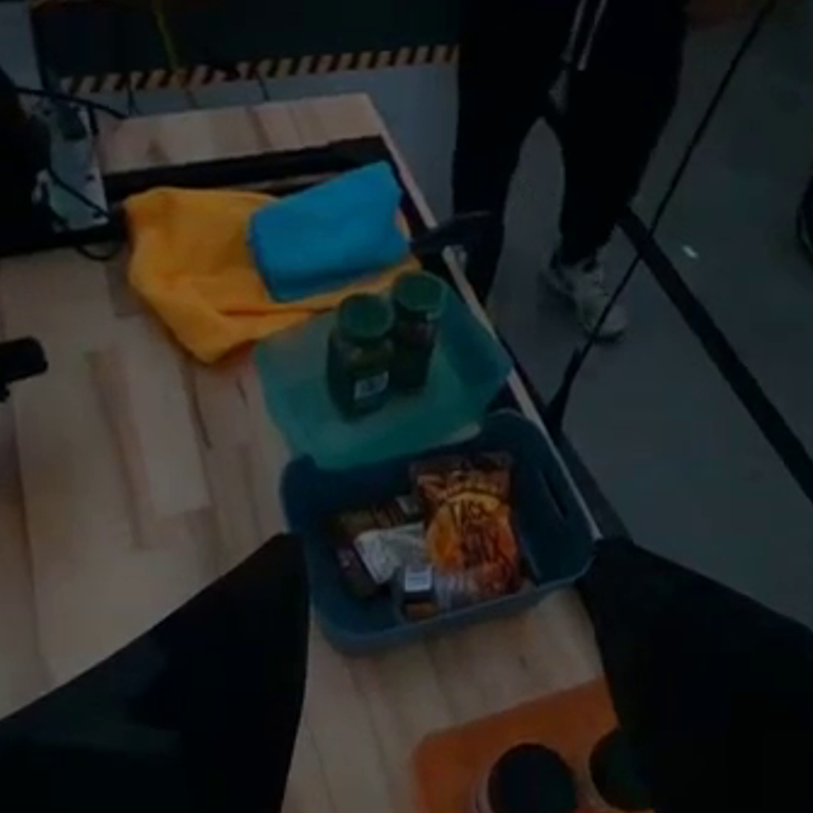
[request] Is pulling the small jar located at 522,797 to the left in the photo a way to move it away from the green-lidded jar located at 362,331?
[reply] No
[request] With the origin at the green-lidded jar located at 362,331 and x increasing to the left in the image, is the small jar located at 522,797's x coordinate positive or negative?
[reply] Negative
